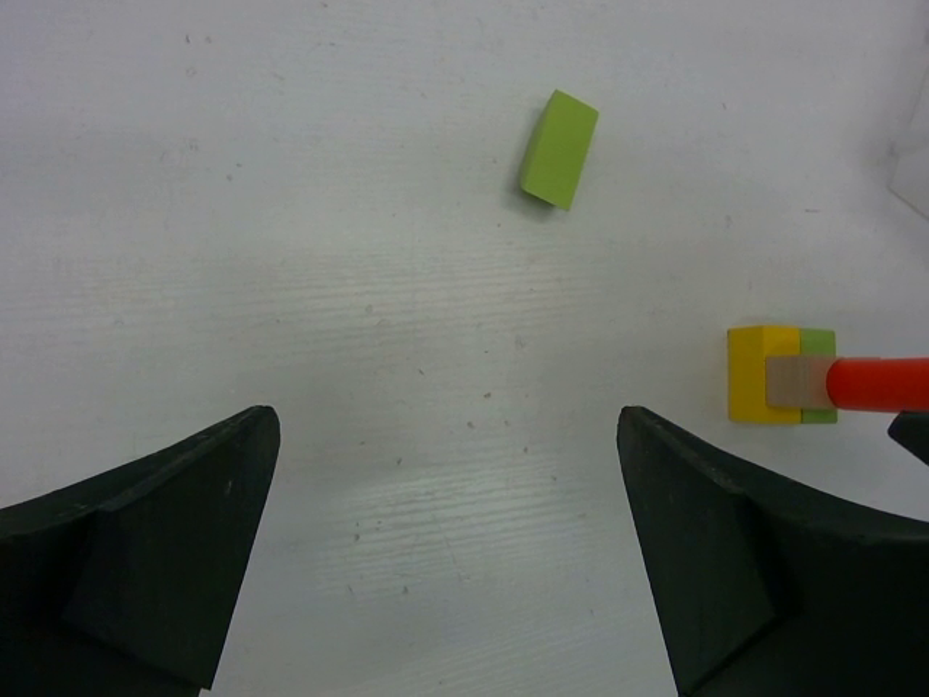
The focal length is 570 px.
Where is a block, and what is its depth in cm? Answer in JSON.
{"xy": [559, 144], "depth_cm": 26.1}
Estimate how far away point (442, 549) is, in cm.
24.9
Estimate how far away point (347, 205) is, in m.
0.244
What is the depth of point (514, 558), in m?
0.259
